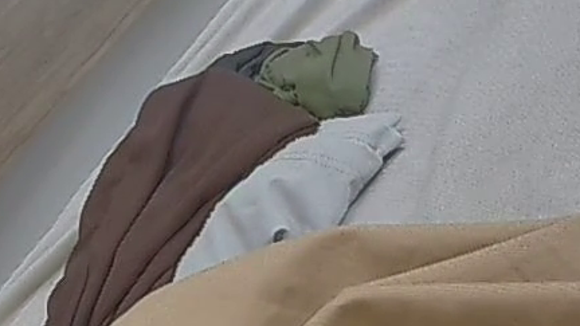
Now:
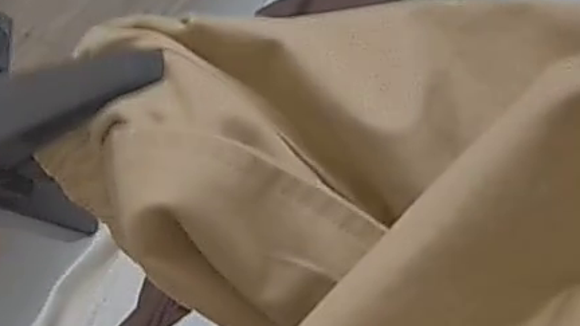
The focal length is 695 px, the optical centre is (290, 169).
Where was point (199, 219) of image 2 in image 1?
moved
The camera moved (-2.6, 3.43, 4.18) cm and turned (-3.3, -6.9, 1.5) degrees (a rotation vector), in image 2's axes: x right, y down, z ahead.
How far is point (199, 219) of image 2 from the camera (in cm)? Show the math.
Match in image 1: it moved, so can't triangulate
Depth by eye ≈ 17.9 cm
